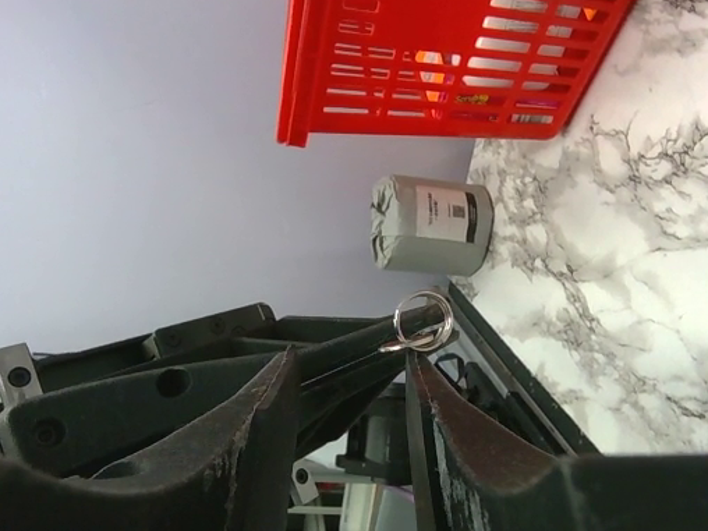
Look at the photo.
Compute the depth of the spot at pixel (514, 34) in camera coordinates. Measure in cm. A rough figure will do. Just the number.

39

how far away is the spot at pixel (435, 144) from the spot at pixel (672, 396)
Measure in cm. A rough figure will do. Just the number.

47

The spot at pixel (325, 169) and the spot at pixel (9, 439): which one is nearer to the camera?

spot at pixel (9, 439)

Pick the nearer of the spot at pixel (435, 144) and the spot at pixel (633, 22).

spot at pixel (633, 22)

Tell me the distance from the camera to the spot at pixel (672, 396). Measure in cm. A rough figure will do. Just the number.

31

Let me know the depth of the spot at pixel (135, 22). Measure in cm. A rough figure will do. Just the number.

62

